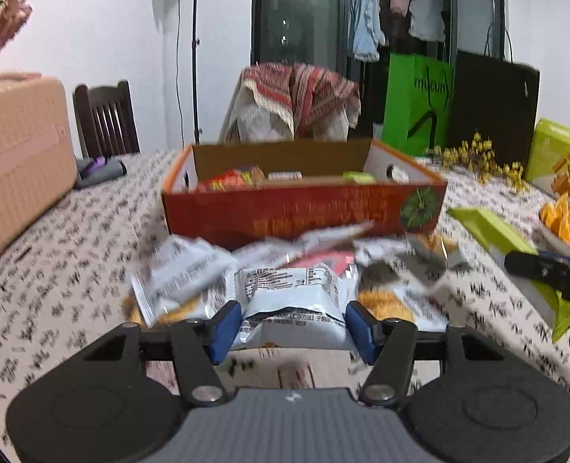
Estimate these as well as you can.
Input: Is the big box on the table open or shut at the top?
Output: It is open at the top.
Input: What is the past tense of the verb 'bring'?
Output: The past tense of 'bring' is 'brought'.
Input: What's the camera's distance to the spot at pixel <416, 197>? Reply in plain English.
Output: 321 mm, roughly.
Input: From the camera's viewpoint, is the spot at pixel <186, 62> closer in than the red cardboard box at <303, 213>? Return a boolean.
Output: False
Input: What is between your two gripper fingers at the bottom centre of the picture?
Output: A shiny, silvery-white packet
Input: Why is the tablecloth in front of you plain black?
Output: The tablecloth isn't plain black; it is a pale cloth with a small dark pattern all over it.
